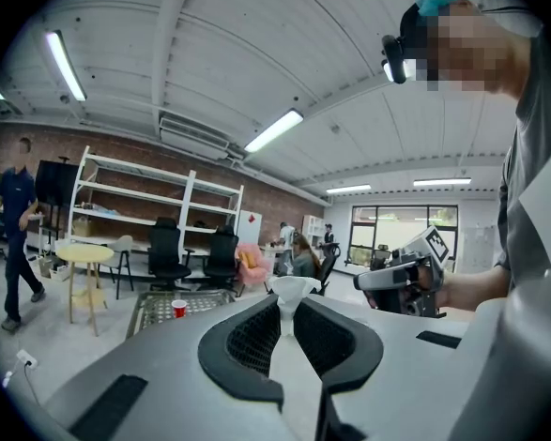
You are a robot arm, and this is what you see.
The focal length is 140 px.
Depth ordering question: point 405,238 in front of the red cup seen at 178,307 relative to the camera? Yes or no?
no
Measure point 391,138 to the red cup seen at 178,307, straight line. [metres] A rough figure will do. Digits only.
3.1
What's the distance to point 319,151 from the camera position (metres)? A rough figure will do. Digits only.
2.6
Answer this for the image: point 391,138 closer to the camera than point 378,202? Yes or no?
yes
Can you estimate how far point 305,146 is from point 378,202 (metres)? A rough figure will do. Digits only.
3.4
